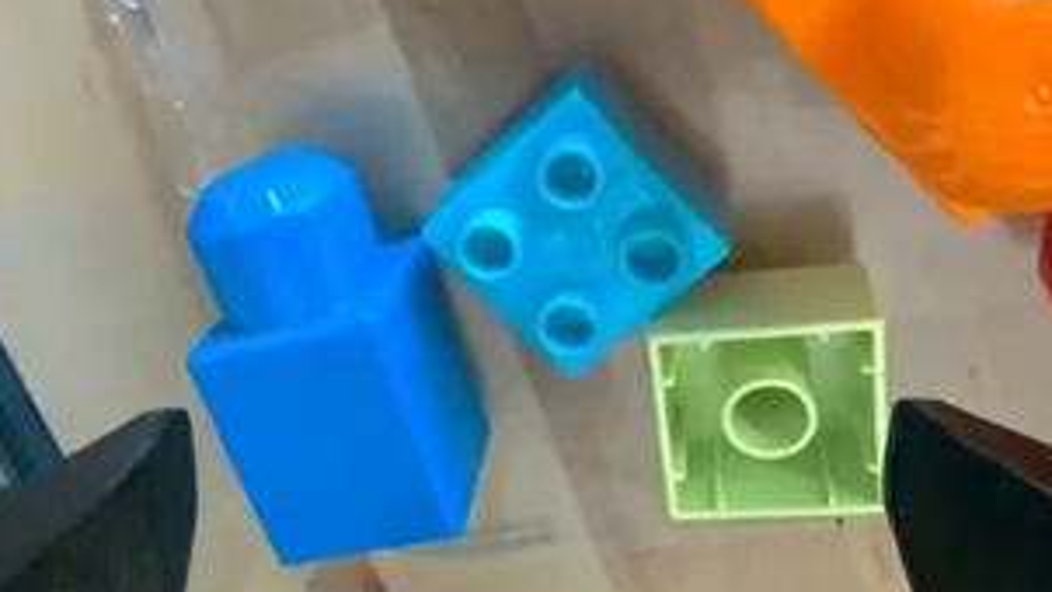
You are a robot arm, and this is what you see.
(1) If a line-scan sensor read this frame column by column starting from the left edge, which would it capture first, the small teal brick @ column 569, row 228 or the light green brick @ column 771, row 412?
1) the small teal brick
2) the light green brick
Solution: 1)
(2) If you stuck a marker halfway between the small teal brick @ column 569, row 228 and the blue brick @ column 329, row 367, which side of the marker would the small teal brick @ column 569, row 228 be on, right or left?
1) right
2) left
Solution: 1)
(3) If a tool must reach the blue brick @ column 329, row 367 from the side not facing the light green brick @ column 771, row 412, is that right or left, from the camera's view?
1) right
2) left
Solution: 2)
